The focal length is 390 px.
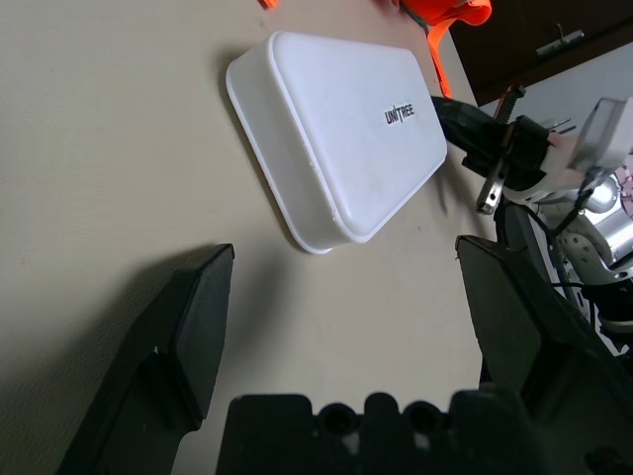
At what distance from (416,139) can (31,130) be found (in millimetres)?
202

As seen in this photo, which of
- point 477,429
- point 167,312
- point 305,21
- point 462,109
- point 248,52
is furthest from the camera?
point 462,109

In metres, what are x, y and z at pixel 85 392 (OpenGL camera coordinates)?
(-0.055, -0.036, -0.092)

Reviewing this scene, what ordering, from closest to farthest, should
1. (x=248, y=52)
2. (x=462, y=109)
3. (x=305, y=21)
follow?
1. (x=248, y=52)
2. (x=305, y=21)
3. (x=462, y=109)

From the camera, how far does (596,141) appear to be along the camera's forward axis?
284 mm

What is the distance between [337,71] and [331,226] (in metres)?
0.07

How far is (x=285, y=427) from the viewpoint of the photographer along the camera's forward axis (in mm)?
63

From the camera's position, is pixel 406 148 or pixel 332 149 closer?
pixel 332 149

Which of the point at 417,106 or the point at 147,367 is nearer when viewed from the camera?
the point at 147,367

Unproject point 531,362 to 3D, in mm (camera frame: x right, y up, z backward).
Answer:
(44, -26, -80)

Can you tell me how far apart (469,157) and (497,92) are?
2.00 m

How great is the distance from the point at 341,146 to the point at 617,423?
12.5 cm

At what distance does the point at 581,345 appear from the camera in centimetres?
7.3

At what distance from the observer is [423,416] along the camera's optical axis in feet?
0.21

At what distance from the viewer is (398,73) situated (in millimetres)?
242

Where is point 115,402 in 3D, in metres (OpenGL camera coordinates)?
(-0.035, -0.029, -0.068)

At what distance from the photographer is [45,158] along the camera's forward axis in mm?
95

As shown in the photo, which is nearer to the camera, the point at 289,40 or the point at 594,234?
the point at 289,40

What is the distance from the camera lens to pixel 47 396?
0.282 ft

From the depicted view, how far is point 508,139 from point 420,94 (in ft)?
0.39

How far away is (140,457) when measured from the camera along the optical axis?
72mm

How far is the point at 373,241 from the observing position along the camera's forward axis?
224 mm

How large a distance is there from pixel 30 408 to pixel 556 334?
109 mm
